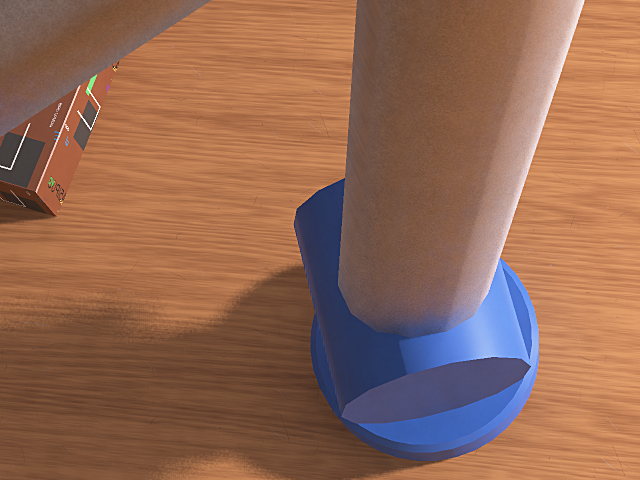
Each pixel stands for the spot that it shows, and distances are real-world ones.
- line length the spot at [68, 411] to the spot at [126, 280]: 9 cm
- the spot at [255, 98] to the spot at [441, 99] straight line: 54 cm
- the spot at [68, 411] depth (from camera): 109 cm
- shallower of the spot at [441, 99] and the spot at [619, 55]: the spot at [441, 99]
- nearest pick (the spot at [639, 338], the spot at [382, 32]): the spot at [382, 32]
